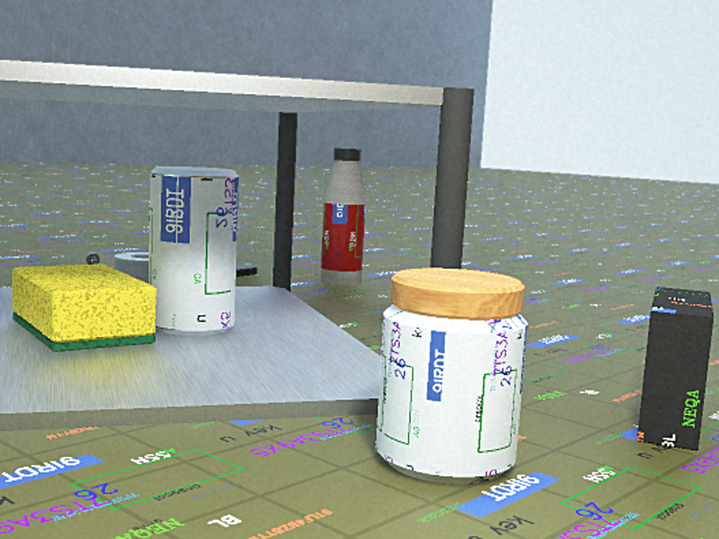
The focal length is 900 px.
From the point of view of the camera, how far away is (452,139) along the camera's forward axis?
51.4cm

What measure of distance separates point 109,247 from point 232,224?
1.872 feet

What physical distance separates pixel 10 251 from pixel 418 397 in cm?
82.6

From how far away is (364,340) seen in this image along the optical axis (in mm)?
725

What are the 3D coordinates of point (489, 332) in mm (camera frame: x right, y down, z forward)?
(59, 29, 418)

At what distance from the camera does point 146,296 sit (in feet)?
2.052

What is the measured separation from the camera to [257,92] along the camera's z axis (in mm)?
481

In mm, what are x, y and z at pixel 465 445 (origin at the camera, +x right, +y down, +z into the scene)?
(49, 82, 423)

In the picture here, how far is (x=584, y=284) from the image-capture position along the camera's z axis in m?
1.086

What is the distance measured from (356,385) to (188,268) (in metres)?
0.172

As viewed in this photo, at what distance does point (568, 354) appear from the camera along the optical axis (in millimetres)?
718

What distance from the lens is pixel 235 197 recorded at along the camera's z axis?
67.1cm

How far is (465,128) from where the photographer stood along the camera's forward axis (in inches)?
20.24

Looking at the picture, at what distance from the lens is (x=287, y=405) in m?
0.514

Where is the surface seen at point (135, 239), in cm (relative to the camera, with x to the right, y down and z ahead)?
(-32.2, -4.3, 128.9)
